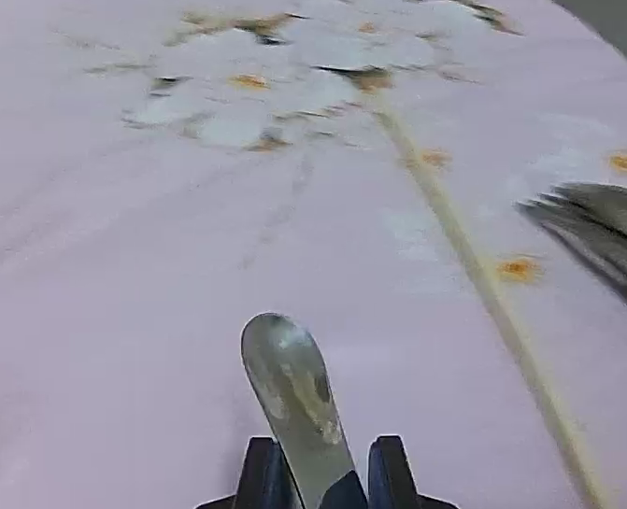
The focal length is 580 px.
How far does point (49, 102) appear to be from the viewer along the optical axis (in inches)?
9.39

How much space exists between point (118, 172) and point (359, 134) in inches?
3.42

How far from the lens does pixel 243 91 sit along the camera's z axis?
22.7 centimetres

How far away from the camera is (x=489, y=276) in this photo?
0.152 meters

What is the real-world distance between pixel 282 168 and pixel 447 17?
0.450ft

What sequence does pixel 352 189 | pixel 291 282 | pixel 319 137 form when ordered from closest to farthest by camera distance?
pixel 291 282
pixel 352 189
pixel 319 137

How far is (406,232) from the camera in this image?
6.49 inches

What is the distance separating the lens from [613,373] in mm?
129

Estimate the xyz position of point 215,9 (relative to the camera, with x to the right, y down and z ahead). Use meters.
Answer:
(-0.052, -0.132, 0.285)

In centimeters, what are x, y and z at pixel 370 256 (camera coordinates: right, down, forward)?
(1.6, 0.0, 16.0)

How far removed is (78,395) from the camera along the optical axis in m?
0.139

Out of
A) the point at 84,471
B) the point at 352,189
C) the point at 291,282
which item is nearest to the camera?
the point at 84,471

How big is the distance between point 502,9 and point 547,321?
7.75 inches

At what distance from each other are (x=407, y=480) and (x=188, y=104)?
0.177 metres

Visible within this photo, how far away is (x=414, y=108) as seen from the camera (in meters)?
0.208

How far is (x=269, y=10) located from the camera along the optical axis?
278 millimetres

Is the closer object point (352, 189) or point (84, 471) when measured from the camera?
point (84, 471)

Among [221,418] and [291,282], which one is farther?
[291,282]

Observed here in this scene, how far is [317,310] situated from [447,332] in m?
0.034

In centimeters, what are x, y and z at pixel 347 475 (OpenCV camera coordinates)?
(0.7, 4.5, 11.2)

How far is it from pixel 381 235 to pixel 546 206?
0.052m

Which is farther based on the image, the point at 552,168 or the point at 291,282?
the point at 552,168

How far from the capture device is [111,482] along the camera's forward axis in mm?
122
